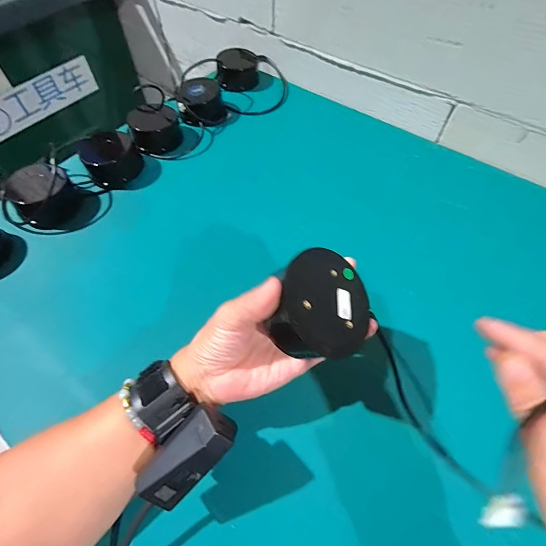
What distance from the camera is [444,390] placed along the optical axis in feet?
1.026

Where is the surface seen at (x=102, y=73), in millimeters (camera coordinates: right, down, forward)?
(-410, -480, 835)

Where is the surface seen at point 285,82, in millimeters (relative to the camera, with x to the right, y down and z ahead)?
(21, -318, 579)

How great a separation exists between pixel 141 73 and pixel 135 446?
928mm

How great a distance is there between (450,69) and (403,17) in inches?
3.60

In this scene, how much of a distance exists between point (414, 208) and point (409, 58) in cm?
20.4

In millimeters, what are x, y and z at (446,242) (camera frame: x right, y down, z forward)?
(232, -41, 462)

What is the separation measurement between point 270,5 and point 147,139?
0.283 meters

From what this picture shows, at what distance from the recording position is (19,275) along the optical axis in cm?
40.0

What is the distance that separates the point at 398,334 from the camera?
1.155ft

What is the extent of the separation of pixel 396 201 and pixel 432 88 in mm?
158

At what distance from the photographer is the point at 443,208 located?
470 mm

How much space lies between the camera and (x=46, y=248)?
0.414 m

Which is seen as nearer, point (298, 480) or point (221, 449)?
point (221, 449)

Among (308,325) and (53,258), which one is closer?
(308,325)

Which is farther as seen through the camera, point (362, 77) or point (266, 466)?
point (362, 77)

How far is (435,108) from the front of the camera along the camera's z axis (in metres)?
0.482

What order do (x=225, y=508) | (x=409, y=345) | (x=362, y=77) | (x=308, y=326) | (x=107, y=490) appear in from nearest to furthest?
(x=308, y=326) → (x=107, y=490) → (x=225, y=508) → (x=409, y=345) → (x=362, y=77)

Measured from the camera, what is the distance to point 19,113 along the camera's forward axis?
69.7 centimetres

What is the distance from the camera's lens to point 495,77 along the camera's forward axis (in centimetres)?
42.1

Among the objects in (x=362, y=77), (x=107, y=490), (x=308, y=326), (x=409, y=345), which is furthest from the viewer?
(x=362, y=77)

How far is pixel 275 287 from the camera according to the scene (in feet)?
0.696

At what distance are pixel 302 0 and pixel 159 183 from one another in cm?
33.4
